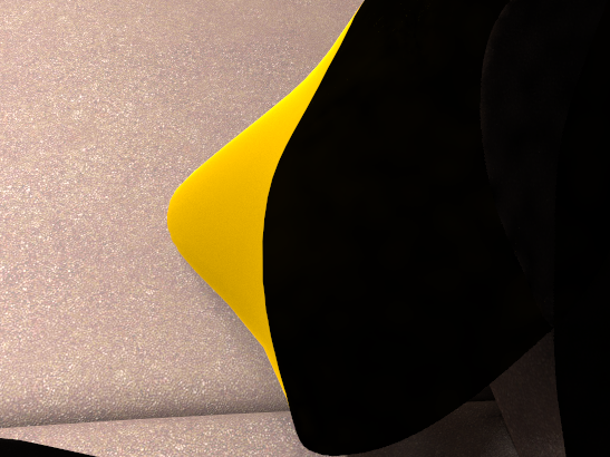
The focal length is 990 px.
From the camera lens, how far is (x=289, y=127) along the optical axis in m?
0.88

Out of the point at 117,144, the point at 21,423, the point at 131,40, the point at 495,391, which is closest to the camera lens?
the point at 21,423

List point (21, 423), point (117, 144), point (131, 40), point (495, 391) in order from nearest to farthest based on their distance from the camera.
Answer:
point (21, 423) < point (495, 391) < point (117, 144) < point (131, 40)

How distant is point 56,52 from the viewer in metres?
1.17

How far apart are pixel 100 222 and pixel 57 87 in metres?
0.20

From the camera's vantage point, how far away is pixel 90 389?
92 centimetres

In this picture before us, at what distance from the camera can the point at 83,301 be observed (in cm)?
97

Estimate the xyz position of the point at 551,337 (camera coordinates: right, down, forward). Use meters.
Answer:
(0.22, 0.10, 0.87)

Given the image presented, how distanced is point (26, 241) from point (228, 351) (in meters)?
0.23

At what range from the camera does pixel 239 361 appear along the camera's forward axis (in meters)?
0.97

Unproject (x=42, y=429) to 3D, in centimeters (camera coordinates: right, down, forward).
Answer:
(-23, 18, 89)

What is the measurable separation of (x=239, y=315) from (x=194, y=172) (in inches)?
7.4

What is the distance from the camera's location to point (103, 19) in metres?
1.23

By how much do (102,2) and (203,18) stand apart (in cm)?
13

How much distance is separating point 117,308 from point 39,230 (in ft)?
0.40

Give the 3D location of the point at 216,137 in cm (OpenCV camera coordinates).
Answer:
(-10, -11, 114)

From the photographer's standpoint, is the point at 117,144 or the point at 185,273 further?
the point at 117,144

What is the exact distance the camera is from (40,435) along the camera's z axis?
883 millimetres

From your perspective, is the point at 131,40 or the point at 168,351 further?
the point at 131,40

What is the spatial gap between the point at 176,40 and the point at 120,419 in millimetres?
509

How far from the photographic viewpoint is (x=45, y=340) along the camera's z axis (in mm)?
937

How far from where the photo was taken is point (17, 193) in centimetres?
103

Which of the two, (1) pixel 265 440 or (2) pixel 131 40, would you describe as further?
(2) pixel 131 40
